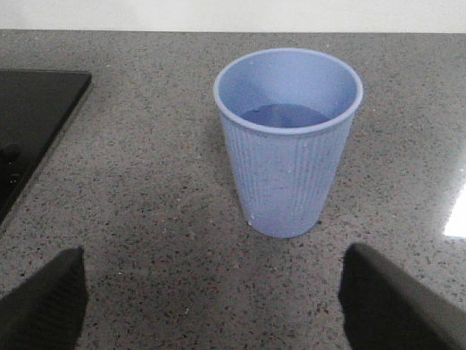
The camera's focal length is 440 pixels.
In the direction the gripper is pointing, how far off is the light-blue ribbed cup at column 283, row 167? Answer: Still 0.120 metres.
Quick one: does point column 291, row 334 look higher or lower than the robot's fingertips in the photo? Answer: In the photo, point column 291, row 334 appears lower than the robot's fingertips.
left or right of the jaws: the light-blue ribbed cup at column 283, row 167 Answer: Right, judging by the image.
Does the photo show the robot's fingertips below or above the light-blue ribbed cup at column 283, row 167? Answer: The robot's fingertips appear below the light-blue ribbed cup at column 283, row 167 in the photo.
